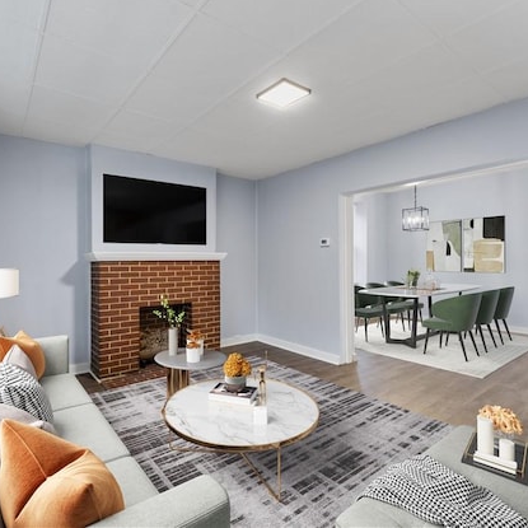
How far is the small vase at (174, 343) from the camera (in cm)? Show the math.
Edges: (173, 326), (172, 355)
Physical size ≈ 24.9 cm
Size in pixels = sqrt((173 - 172)^2 + (355 - 326)^2) = 29 px
Focal length ≈ 350 px
Depth = focal length * physical size / size in pixels = 350 * 24.9 / 29 = 300.5 cm
